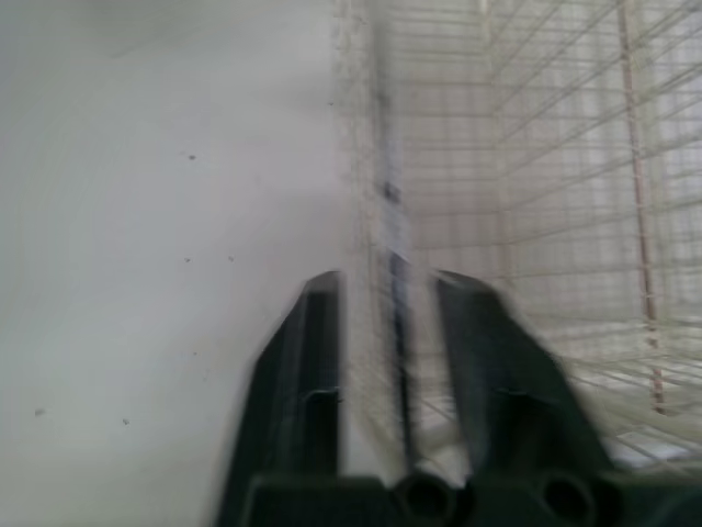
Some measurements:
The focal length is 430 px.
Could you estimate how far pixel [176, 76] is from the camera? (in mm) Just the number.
155
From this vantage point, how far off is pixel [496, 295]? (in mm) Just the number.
84
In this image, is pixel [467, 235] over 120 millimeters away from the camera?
Yes.
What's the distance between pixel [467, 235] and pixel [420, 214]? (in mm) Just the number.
22
